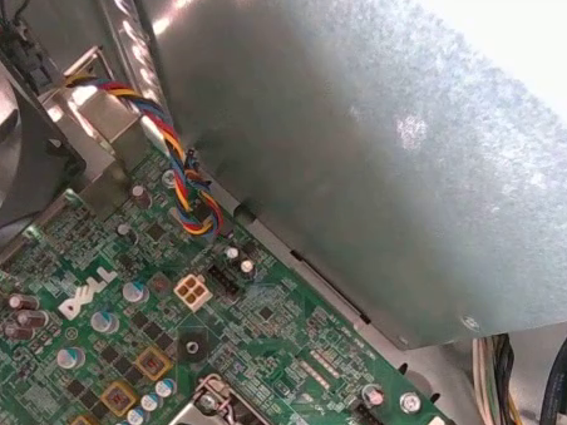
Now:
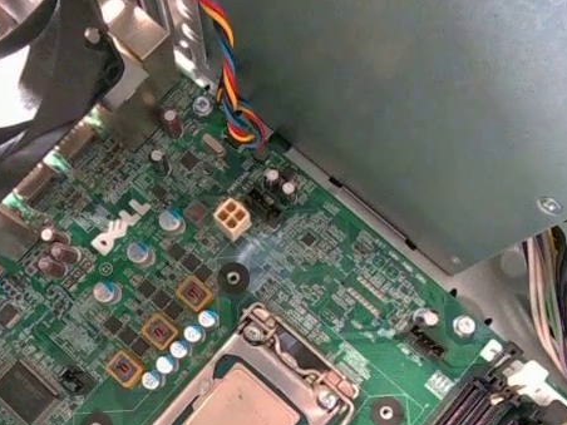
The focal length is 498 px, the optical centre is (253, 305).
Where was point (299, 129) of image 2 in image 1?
[260, 208]
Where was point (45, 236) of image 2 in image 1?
[13, 303]
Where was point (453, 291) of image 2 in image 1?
[403, 366]
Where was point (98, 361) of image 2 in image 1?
[60, 422]
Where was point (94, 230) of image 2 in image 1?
[62, 295]
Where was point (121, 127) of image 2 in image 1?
[91, 198]
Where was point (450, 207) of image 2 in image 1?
[393, 301]
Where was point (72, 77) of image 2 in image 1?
[34, 177]
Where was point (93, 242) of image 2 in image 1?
[60, 307]
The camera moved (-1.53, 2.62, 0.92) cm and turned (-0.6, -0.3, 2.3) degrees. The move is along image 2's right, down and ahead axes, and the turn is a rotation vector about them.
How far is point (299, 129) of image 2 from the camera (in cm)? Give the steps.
In image 1: (260, 208)
Lens distortion: small
Corrected for the turn = (260, 208) rotated by (0.6, 0.3, -2.3) degrees = (259, 202)
Shift in y = 202 - 129 = 73 px
Pixels from centre = 202 - 305 = -103 px
Depth = (focal length * move down - pixels from centre * move ahead) / shift = (498 * 2.62 - (-103) * 0.92) / 73 = (1304.76 - (-94.76)) / 73 = 1399.52 / 73 = 19.2 cm
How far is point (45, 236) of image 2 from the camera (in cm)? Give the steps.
In image 1: (13, 303)
Lens distortion: small
Corrected for the turn = (13, 303) rotated by (0.6, 0.3, -2.3) degrees = (16, 307)
Shift in y = 307 - 236 = 71 px
Pixels from centre = 307 - 305 = 2 px
Depth = (focal length * move down - pixels from centre * move ahead) / shift = (498 * 2.62 - 2 * 0.92) / 71 = (1304.76 - 1.84) / 71 = 1302.92 / 71 = 18.4 cm
